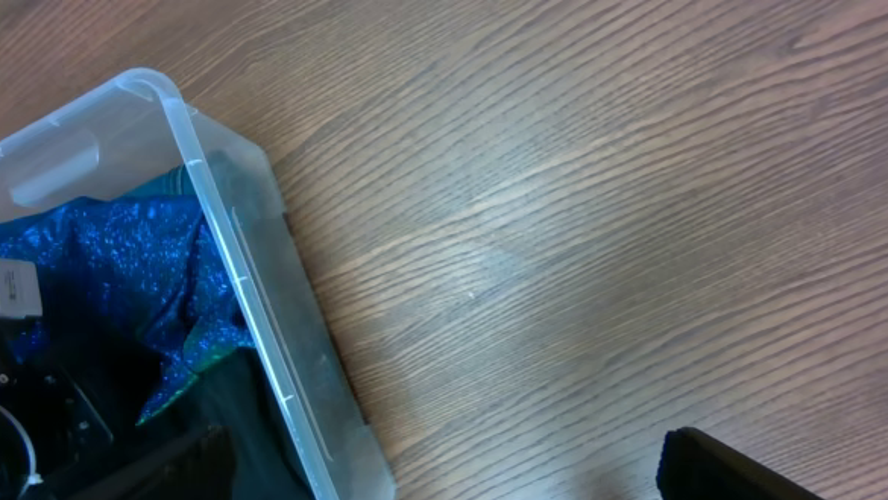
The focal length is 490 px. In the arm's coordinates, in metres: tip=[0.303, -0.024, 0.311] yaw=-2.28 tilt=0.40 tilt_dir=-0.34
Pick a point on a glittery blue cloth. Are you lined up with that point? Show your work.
Glittery blue cloth: at (125, 257)
Going straight down, the gripper lands at: (506, 290)
Error right in the image ≈ -0.259 m
Error up in the image ≈ 0.030 m
Image right, in the arm's axes = (cos(yaw), sin(yaw)) = (cos(-2.28), sin(-2.28)) = (-0.651, -0.759)
Image up, in the arm's axes = (-sin(yaw), cos(yaw)) = (0.759, -0.651)
Move = error right · image right + error up · image up = -0.259 · (-0.651, -0.759) + 0.030 · (0.759, -0.651) = (0.191, 0.177) m
New position = tip + move = (0.303, -0.024) + (0.191, 0.177) = (0.494, 0.153) m
Distance to move = √(0.191² + 0.177²) = 0.260 m
Lined up (within 0.02 m)? 0.260 ≥ 0.02, so no
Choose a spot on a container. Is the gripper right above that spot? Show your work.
Container: at (125, 134)
Going straight down, the gripper lands at: (506, 290)
Error right in the image ≈ -0.282 m
Error up in the image ≈ 0.121 m
Image right, in the arm's axes = (cos(yaw), sin(yaw)) = (cos(-2.28), sin(-2.28)) = (-0.651, -0.759)
Image up, in the arm's axes = (-sin(yaw), cos(yaw)) = (0.759, -0.651)
Move = error right · image right + error up · image up = -0.282 · (-0.651, -0.759) + 0.121 · (0.759, -0.651) = (0.275, 0.135) m
New position = tip + move = (0.303, -0.024) + (0.275, 0.135) = (0.578, 0.111) m
Distance to move = √(0.275² + 0.135²) = 0.306 m
Lined up (within 0.02 m)? 0.306 ≥ 0.02, so no
